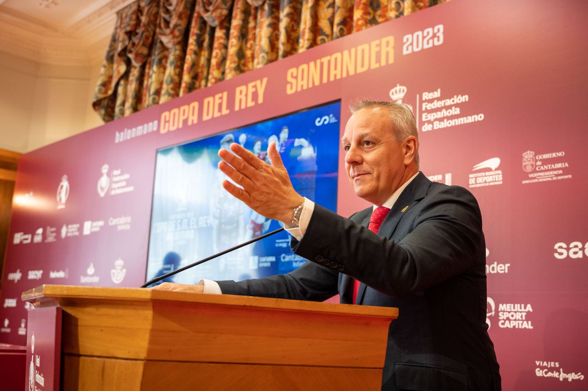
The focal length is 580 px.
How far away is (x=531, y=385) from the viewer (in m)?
2.31

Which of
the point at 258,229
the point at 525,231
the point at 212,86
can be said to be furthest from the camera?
the point at 212,86

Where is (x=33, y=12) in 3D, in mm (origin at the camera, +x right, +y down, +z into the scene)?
(-3036, -2140, 6730)

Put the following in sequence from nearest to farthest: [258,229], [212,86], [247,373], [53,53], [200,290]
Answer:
[247,373]
[200,290]
[258,229]
[212,86]
[53,53]

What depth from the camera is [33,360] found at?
138cm

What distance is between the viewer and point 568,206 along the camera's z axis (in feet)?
7.59

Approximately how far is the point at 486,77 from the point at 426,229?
5.09 ft

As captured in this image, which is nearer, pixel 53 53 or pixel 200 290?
pixel 200 290

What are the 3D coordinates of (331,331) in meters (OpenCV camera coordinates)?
(0.08, 0.29, 1.23)

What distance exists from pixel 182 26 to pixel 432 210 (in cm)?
456

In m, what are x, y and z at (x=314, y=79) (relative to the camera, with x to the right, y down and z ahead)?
(0.13, -0.73, 3.64)

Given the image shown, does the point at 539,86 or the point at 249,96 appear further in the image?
the point at 249,96

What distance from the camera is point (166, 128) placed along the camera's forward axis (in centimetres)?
479

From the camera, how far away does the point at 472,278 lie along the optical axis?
156 centimetres

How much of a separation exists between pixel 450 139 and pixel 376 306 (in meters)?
1.65

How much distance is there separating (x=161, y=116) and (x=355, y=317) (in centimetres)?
393

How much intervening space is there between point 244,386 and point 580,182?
1.75m

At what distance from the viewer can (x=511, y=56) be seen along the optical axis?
2639 mm

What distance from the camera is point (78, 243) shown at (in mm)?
5457

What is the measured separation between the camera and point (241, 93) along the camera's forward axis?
418cm

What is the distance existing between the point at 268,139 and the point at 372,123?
6.66 feet

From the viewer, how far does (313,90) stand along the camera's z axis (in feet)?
11.9

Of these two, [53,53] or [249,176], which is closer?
[249,176]
